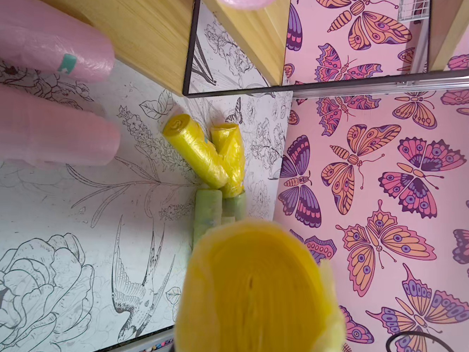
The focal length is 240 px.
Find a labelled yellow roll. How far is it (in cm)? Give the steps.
Position in the image: (225, 134)
Edge pixels: (224, 123), (237, 195)
Span in the image = sqrt((237 - 224)^2 + (195 - 123)^2) = 73 px
Real span: about 14.0 cm
Depth = focal length * real span / span in the image = 240 * 14.0 / 73 = 46.0 cm
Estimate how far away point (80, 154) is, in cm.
23.5
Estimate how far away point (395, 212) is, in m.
0.728
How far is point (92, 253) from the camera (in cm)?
28.5
